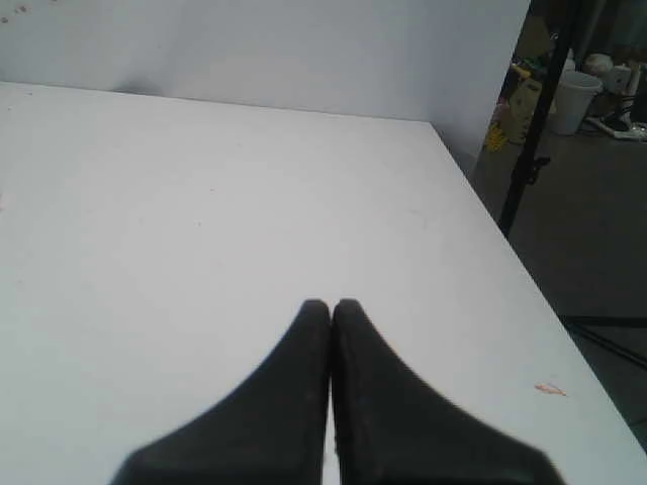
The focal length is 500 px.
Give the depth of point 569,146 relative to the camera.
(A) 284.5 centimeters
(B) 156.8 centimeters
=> (A) 284.5 centimeters
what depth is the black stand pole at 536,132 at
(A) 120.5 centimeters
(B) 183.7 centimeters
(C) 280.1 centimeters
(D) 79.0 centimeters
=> (D) 79.0 centimeters
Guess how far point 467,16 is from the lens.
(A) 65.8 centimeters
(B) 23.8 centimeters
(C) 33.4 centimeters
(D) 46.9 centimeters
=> (A) 65.8 centimeters
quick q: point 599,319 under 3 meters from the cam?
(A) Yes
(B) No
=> (A) Yes
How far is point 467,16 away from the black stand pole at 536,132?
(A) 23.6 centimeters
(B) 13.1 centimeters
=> (A) 23.6 centimeters
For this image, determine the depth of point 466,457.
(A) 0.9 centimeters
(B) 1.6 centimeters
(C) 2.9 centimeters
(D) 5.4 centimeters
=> (D) 5.4 centimeters
